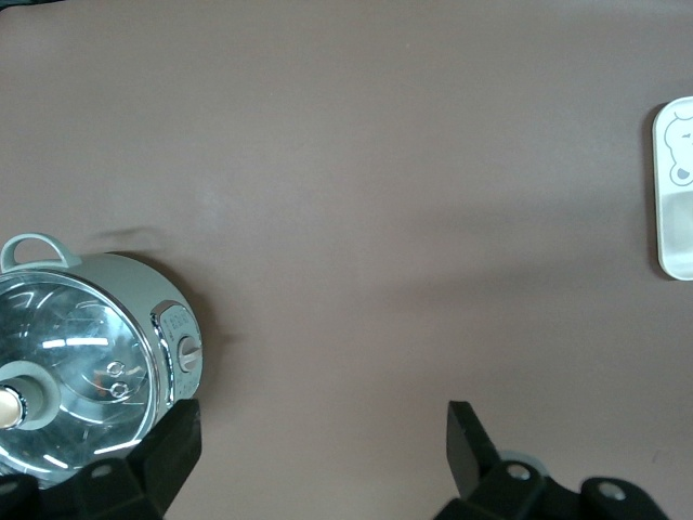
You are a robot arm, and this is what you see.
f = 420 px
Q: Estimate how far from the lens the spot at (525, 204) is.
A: That's 0.527 meters.
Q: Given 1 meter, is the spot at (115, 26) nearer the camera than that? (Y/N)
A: Y.
